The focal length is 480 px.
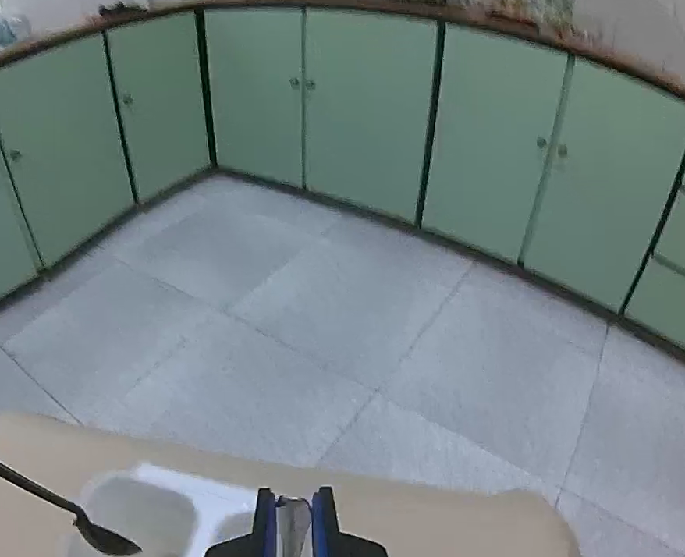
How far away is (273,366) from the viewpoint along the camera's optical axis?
1144 mm

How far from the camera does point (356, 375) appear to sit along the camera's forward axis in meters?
1.134

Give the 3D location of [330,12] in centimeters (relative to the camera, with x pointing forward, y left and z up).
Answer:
(135.8, 1.6, 85.4)

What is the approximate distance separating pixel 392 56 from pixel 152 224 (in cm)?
102.8

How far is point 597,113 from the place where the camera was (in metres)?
1.099

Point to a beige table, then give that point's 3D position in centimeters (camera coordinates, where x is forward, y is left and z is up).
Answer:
(449, 534), at (33.1, -8.9, -19.6)

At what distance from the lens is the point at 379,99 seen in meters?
1.448

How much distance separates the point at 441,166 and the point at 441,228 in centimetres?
21.7

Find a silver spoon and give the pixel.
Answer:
(291,554)

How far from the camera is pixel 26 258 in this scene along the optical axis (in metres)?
1.288

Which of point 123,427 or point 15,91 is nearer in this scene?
point 123,427

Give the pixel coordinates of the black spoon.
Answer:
(104, 538)

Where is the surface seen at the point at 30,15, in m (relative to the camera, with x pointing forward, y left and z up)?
(1.391, 1.153, 1.127)

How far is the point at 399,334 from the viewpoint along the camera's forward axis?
1263mm

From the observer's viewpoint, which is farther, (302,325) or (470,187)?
(470,187)

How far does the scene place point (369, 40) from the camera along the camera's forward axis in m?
1.347

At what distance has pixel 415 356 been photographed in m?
1.201

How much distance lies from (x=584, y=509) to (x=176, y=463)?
2.958ft

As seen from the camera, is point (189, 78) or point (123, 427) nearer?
point (123, 427)

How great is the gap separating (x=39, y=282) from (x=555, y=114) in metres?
1.662
